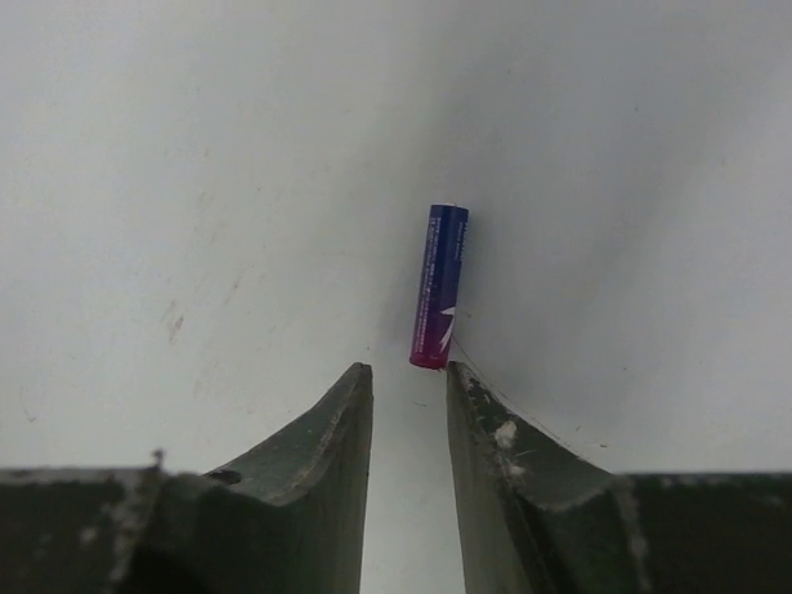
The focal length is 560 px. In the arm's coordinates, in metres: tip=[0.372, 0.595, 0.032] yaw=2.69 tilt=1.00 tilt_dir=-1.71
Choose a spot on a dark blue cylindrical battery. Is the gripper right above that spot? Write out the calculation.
Dark blue cylindrical battery: at (435, 315)
Going straight down, the gripper lands at: (419, 373)
Offset right in the image ~ 0.008 m
Offset up in the image ~ 0.016 m
Image right, in the arm's axes = (cos(yaw), sin(yaw)) = (cos(2.69), sin(2.69)) = (-0.900, 0.436)
Image up, in the arm's axes = (-sin(yaw), cos(yaw)) = (-0.436, -0.900)
Move = offset right * image right + offset up * image up = 0.008 * (-0.900, 0.436) + 0.016 * (-0.436, -0.900) = (-0.014, -0.011) m
Goal = tip + move = (0.372, 0.595) + (-0.014, -0.011) = (0.358, 0.584) m
Length of the move = sqrt((-0.014)**2 + (-0.011)**2) = 0.018 m
Lined up (within 0.02 m)? 0.018 < 0.02, so yes
